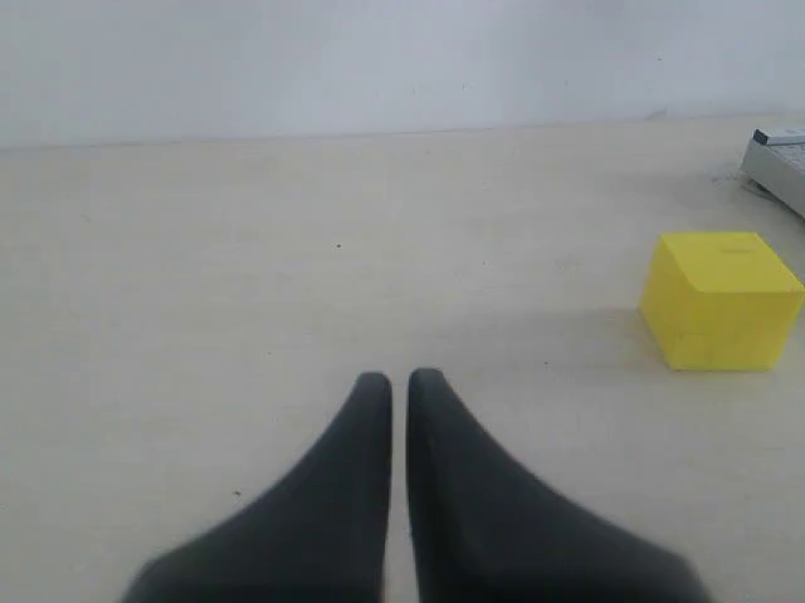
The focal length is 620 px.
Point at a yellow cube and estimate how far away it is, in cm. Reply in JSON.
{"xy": [722, 300], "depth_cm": 34.4}
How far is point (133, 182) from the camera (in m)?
0.590
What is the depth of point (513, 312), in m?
0.419
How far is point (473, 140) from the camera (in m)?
0.672
